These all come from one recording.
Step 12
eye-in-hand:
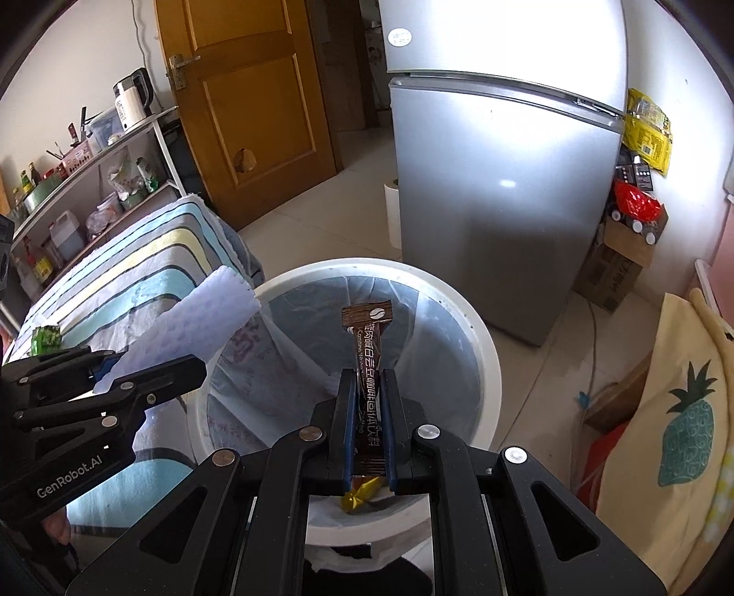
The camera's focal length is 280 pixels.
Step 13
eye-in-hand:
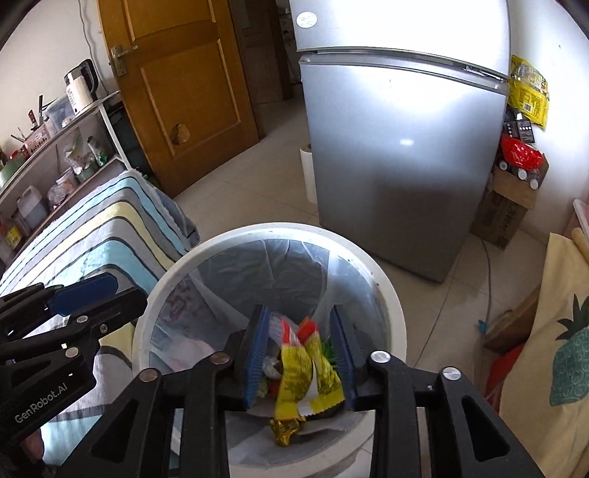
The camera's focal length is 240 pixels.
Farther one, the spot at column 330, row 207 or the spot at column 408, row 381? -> spot at column 330, row 207
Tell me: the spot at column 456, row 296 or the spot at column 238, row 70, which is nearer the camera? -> spot at column 456, row 296
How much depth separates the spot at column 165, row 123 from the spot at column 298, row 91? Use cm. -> 159.7
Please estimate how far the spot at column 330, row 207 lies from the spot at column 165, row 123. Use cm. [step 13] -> 102.2
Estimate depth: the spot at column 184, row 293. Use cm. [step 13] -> 24.5
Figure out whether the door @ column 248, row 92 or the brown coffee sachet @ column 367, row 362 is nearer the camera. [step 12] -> brown coffee sachet
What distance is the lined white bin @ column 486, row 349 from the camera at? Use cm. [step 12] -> 18.7
